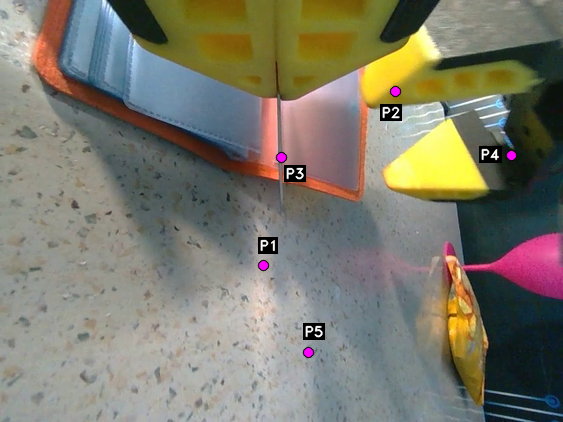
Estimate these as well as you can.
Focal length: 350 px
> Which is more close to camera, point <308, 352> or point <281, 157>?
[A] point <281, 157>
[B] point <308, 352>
A
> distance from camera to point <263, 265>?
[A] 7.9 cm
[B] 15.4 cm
B
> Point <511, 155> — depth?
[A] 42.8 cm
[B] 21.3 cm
B
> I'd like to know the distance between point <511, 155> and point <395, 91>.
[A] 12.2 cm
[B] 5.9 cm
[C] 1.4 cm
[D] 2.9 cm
A
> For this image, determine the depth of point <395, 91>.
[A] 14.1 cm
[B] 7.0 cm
A
